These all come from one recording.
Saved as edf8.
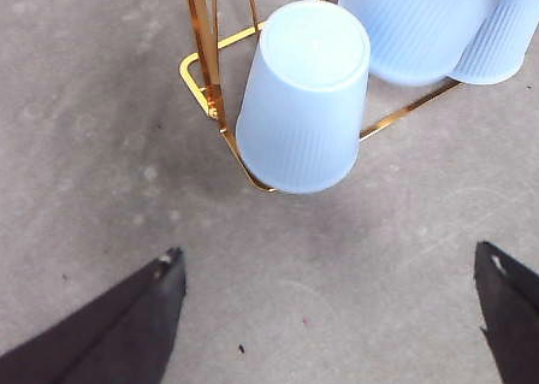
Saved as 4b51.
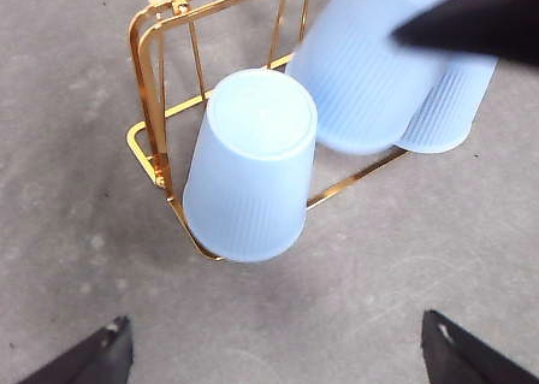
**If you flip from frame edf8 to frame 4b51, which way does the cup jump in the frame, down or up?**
Down.

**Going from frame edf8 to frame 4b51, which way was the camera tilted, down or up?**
Up.

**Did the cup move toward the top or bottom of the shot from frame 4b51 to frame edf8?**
Top.

